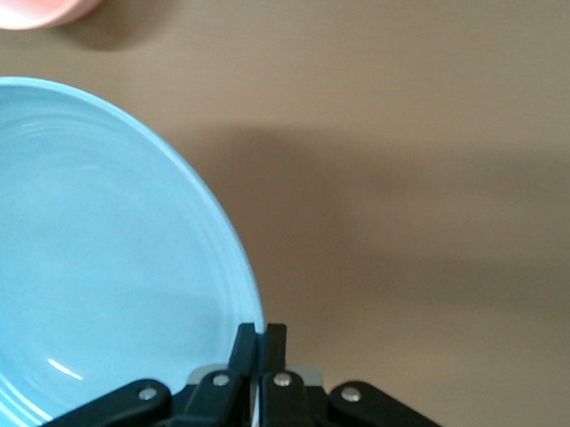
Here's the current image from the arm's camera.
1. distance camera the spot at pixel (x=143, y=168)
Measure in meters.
0.168 meters
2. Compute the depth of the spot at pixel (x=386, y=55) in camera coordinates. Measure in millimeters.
277 millimeters
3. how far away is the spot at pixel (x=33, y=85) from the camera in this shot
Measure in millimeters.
150 millimeters
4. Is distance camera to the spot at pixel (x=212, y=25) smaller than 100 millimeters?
No
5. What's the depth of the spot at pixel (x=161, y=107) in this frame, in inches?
12.3 inches
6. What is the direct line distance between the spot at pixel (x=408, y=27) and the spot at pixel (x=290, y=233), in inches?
6.6 inches
